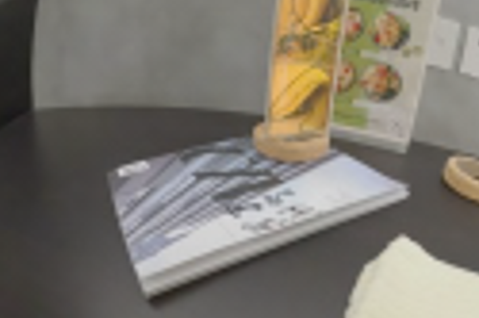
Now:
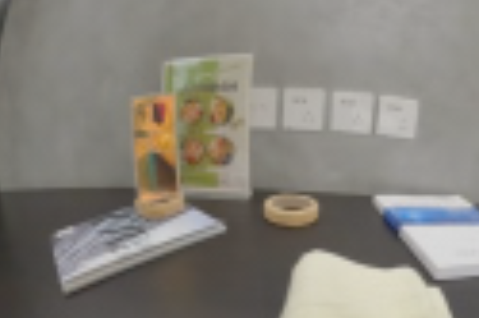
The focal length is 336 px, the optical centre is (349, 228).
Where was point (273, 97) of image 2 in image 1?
[455, 33]
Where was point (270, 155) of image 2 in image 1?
[435, 101]
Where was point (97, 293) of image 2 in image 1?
[221, 299]
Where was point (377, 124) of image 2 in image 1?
out of view
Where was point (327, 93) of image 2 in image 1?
out of view
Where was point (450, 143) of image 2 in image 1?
out of view
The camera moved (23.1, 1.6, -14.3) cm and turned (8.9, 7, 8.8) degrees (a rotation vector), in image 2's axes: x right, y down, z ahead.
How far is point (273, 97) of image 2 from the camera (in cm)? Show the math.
Match in image 1: (455, 33)
Lens distortion: too large to triangulate
Estimated depth ≈ 67.7 cm
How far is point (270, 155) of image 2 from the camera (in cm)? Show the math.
Match in image 1: (435, 101)
Lens distortion: too large to triangulate
Estimated depth ≈ 73.0 cm
